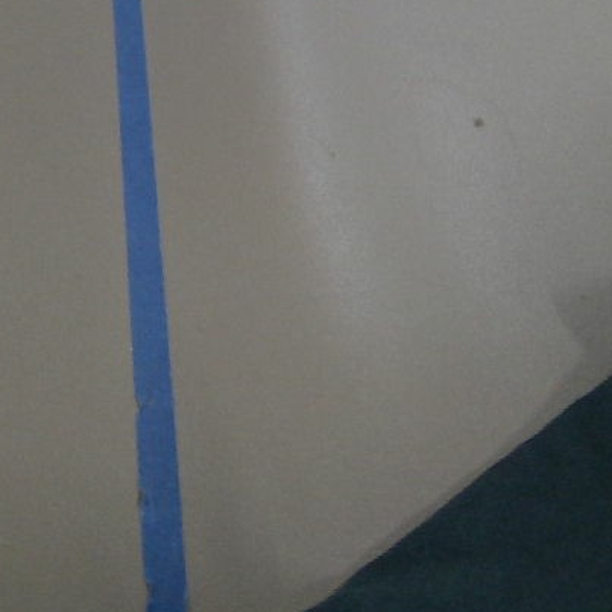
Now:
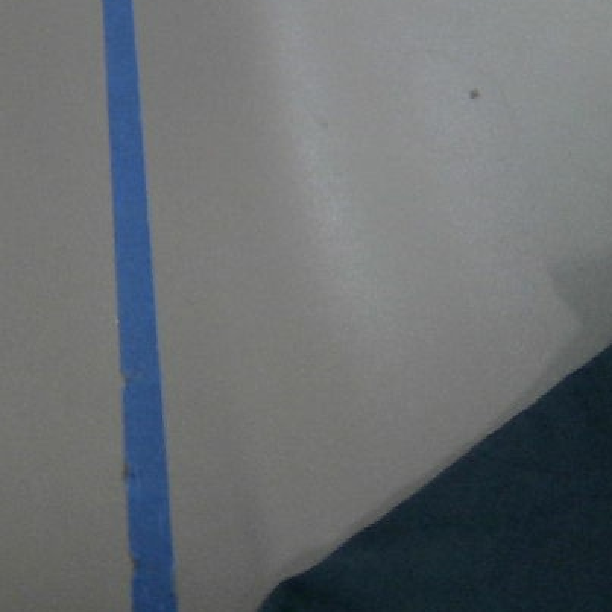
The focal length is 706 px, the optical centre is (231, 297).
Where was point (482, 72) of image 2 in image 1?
[486, 101]
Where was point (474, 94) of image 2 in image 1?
[478, 123]
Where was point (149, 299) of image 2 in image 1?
[162, 327]
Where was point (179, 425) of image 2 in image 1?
[192, 452]
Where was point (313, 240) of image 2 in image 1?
[322, 268]
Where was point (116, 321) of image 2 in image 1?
[130, 348]
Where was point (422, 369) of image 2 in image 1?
[429, 396]
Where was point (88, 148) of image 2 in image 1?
[102, 177]
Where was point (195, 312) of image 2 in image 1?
[207, 339]
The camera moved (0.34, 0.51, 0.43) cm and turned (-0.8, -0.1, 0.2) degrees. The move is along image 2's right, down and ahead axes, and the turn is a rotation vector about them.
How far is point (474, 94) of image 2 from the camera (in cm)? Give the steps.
Same point in image 1: (478, 123)
Lens distortion: small
With the camera's turn undone = (478, 123) rotated by (0.8, 0.1, -0.2) degrees = (480, 112)
Disparity in y = 112 - 94 = 18 px
Pixels from centre = 112 - 297 = -185 px
Depth = (focal length * move down - pixels from centre * move ahead) / disparity = (706 * 0.51 - (-185) * 0.43) / 18 = (360.06 - (-79.55)) / 18 = 439.61 / 18 = 24.4 cm
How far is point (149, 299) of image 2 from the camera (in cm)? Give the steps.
Same point in image 1: (162, 327)
Lens distortion: small
With the camera's turn undone = (162, 327) rotated by (0.8, 0.1, -0.2) degrees = (163, 317)
Disparity in y = 317 - 299 = 18 px
Pixels from centre = 317 - 297 = 20 px
Depth = (focal length * move down - pixels from centre * move ahead) / disparity = (706 * 0.51 - 20 * 0.43) / 18 = (360.06 - 8.6) / 18 = 351.46 / 18 = 19.5 cm
